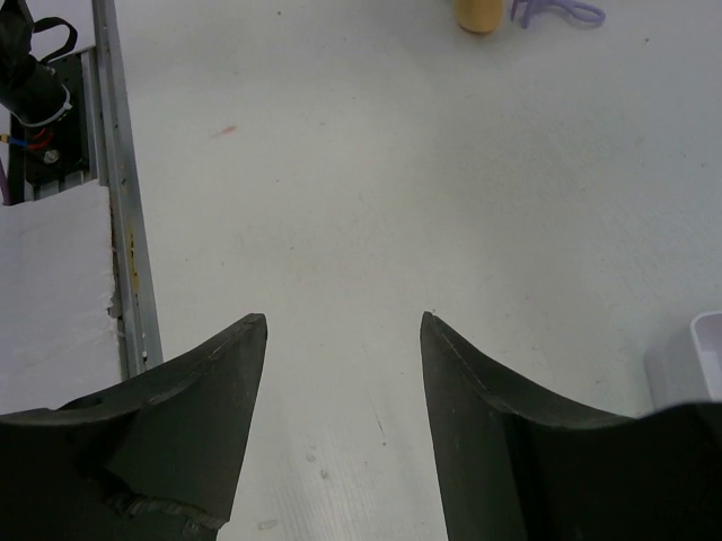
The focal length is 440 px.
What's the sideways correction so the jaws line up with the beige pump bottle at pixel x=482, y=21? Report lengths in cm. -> Right 12.8 cm
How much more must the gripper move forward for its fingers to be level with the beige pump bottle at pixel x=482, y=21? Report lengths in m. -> Roughly 0.409 m
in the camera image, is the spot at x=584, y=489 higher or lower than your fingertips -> Lower
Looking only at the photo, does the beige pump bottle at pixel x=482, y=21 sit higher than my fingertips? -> Yes
